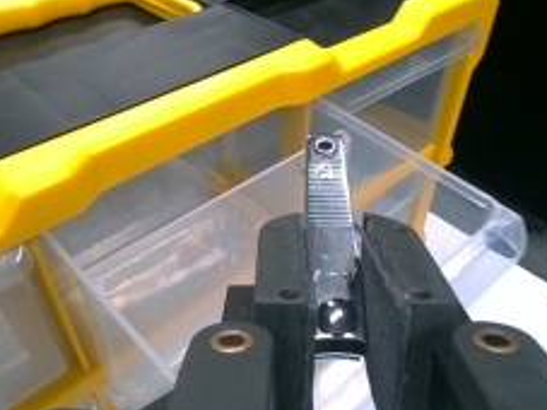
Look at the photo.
deeper of the nail clipper and the spot at (425,61): spot at (425,61)
